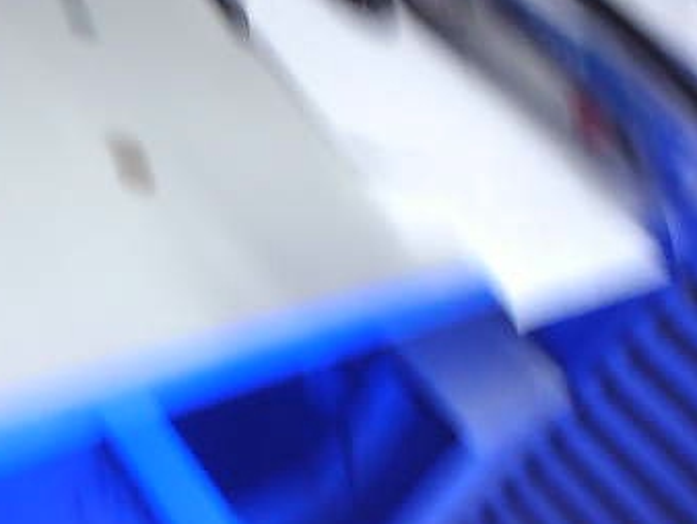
**Question:** what is distance of the spot at pixel <609, 267> to the camera
[A] 25 in
[B] 16 in
[C] 38 in
[D] 59 in
**Answer:** [A] 25 in

**Question:** what is distance of the spot at pixel <118, 217> to the camera
[A] 16 in
[B] 24 in
[C] 11 in
**Answer:** [A] 16 in

**Question:** what is distance of the spot at pixel <533, 275> to the camera
[A] 15 in
[B] 23 in
[C] 33 in
**Answer:** [B] 23 in

**Question:** what is distance of the spot at pixel <500, 46> to the camera
[A] 32 in
[B] 61 in
**Answer:** [A] 32 in

**Question:** what is distance of the spot at pixel <318, 1> to the camera
[A] 15 in
[B] 30 in
**Answer:** [B] 30 in

**Question:** what is distance of the spot at pixel <240, 3> to the camera
[A] 55 in
[B] 26 in
**Answer:** [B] 26 in

**Question:** Check: the spot at pixel <491, 141> nearer than 40 in to camera?
[A] Yes
[B] No
**Answer:** [A] Yes

**Question:** How far is the spot at pixel <533, 275> to the spot at pixel <500, 46>?
[A] 58 in
[B] 27 in
[C] 13 in
[D] 6 in
**Answer:** [C] 13 in

